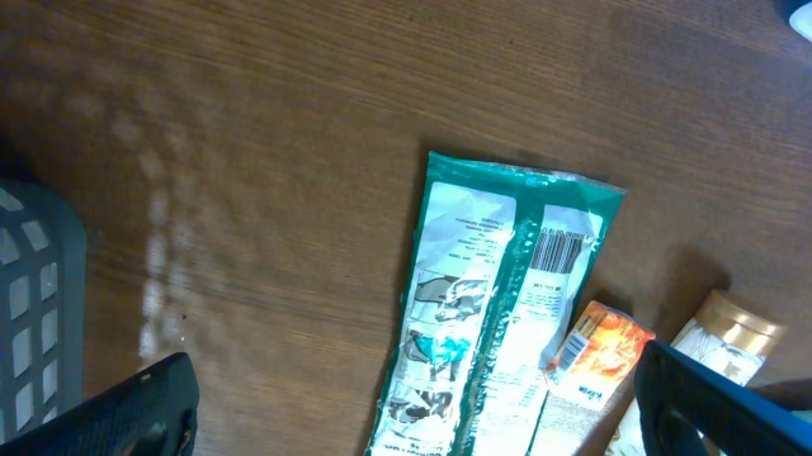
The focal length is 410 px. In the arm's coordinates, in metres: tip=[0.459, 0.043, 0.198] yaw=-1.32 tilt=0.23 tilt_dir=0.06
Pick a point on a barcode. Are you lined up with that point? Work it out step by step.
Barcode: pixel (560, 246)
Where the gripper would land: (394, 212)
Offset right in the picture ≈ 0.117 m
Offset up in the picture ≈ -0.021 m
Picture right, in the arm's axes = (cos(yaw), sin(yaw)) = (cos(-1.32), sin(-1.32)) = (0.248, -0.969)
Picture up, in the arm's axes = (-sin(yaw), cos(yaw)) = (0.969, 0.248)
Move = offset right * picture right + offset up * picture up = 0.117 * (0.248, -0.969) + (-0.021) * (0.969, 0.248) = (0.009, -0.119) m
Target = tip + move = (0.459, 0.043) + (0.009, -0.119) = (0.468, -0.076) m
Length of the move = sqrt(0.009^2 + (-0.119)^2) = 0.119 m
Lined up (within 0.02 m)? 0.119 >= 0.02, so no
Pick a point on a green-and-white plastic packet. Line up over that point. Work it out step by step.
Green-and-white plastic packet: pixel (514, 221)
Where the gripper would land: (394, 212)
Offset right in the picture ≈ 0.082 m
Offset up in the picture ≈ -0.001 m
Picture right, in the arm's axes = (cos(yaw), sin(yaw)) = (cos(-1.32), sin(-1.32)) = (0.248, -0.969)
Picture up, in the arm's axes = (-sin(yaw), cos(yaw)) = (0.969, 0.248)
Move = offset right * picture right + offset up * picture up = 0.082 * (0.248, -0.969) + (-0.001) * (0.969, 0.248) = (0.019, -0.080) m
Target = tip + move = (0.459, 0.043) + (0.019, -0.080) = (0.478, -0.037) m
Length of the move = sqrt(0.019^2 + (-0.080)^2) = 0.082 m
Lined up already (within 0.02 m)? 0.082 >= 0.02, so no
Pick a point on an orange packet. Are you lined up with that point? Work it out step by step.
Orange packet: pixel (596, 359)
Where the gripper would land: (394, 212)
Offset right in the picture ≈ 0.147 m
Offset up in the picture ≈ -0.102 m
Picture right, in the arm's axes = (cos(yaw), sin(yaw)) = (cos(-1.32), sin(-1.32)) = (0.248, -0.969)
Picture up, in the arm's axes = (-sin(yaw), cos(yaw)) = (0.969, 0.248)
Move = offset right * picture right + offset up * picture up = 0.147 * (0.248, -0.969) + (-0.102) * (0.969, 0.248) = (-0.062, -0.168) m
Target = tip + move = (0.459, 0.043) + (-0.062, -0.168) = (0.397, -0.125) m
Length of the move = sqrt((-0.062)^2 + (-0.168)^2) = 0.179 m
Lined up (within 0.02 m)? 0.179 >= 0.02, so no
